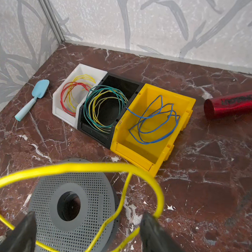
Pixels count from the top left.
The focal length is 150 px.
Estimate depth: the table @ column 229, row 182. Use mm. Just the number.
379
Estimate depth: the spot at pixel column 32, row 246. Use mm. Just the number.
74
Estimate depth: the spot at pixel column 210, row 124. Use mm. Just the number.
447
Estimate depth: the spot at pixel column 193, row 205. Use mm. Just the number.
360
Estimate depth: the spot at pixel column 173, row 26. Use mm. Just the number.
536
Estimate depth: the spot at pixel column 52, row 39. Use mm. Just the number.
755
